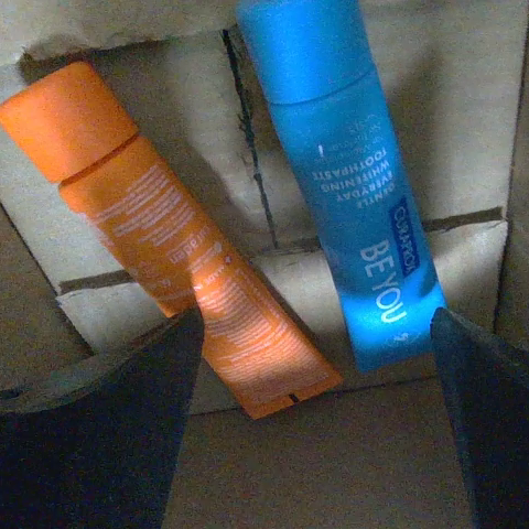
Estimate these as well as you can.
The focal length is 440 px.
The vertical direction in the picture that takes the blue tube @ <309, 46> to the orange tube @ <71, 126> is down.
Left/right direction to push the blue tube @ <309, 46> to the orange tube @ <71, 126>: left.
